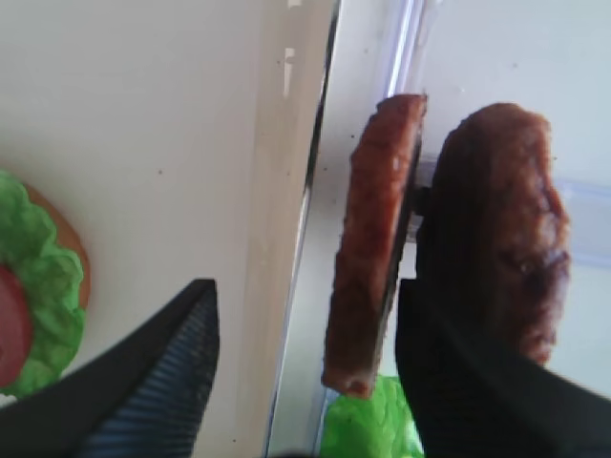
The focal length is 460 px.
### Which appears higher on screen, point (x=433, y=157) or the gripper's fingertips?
point (x=433, y=157)

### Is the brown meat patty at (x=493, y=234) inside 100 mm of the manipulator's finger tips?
yes

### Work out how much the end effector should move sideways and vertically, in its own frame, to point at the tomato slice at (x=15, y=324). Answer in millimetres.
118 mm to the left, then 44 mm down

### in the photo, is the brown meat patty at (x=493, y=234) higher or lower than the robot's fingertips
higher

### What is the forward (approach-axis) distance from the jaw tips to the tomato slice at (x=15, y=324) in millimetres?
57 mm

